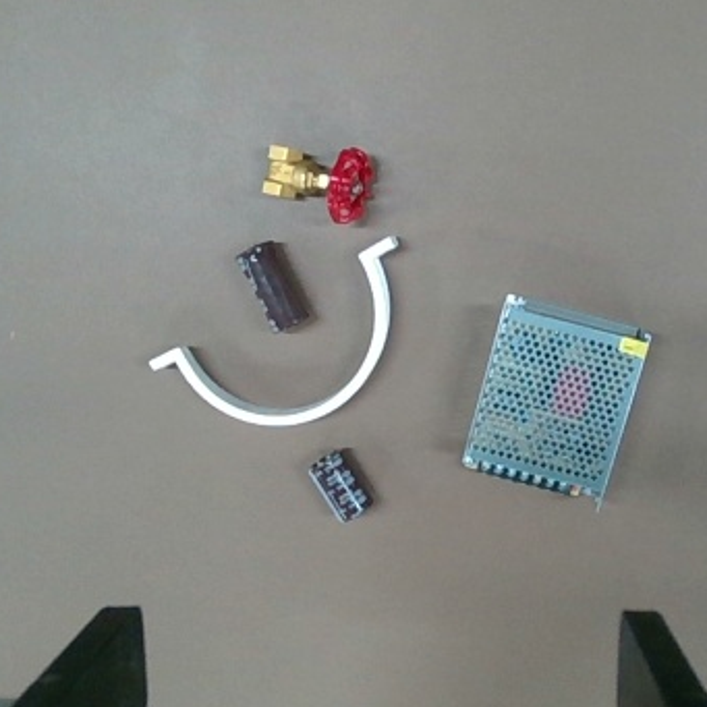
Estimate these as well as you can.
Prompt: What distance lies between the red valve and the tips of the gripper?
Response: Distance from the fingertips to the red valve: 412 mm.

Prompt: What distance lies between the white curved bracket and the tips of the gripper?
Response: Distance from the fingertips to the white curved bracket: 433 mm.

